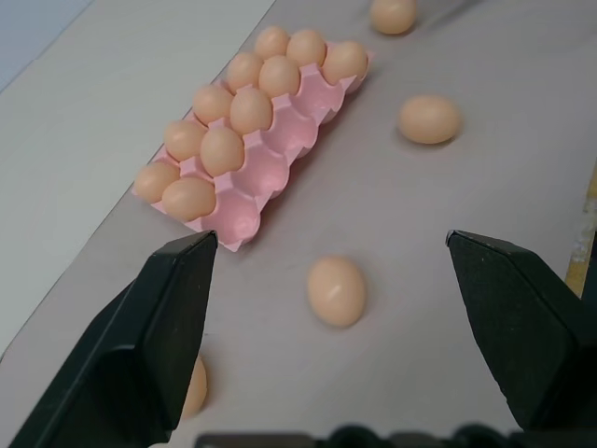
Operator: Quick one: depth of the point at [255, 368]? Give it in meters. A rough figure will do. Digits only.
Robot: 0.26
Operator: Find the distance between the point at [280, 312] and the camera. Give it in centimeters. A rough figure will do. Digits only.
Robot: 27
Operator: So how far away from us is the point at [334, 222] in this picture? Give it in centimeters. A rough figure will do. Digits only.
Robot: 29
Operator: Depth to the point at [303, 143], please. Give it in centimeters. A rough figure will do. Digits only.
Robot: 32
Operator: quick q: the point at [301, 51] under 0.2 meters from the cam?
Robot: no
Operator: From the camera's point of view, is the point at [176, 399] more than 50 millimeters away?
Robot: yes
